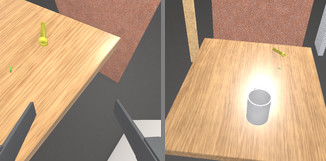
**Question:** Which of these two is further from the camera: the point at <122, 52>, the point at <157, 63>?
**Answer:** point at <157, 63>

**Question:** What's the camera's distance to the point at <90, 71>, in centimeters? Number only.
**Answer:** 22

**Question:** If I'm looking through this camera, how far away is the bolt at <43, 35>, in centimeters? Number only.
**Answer:** 27

**Question:** distance camera the point at <30, 136>
Measure in centimeters. Number only.
**Answer:** 19

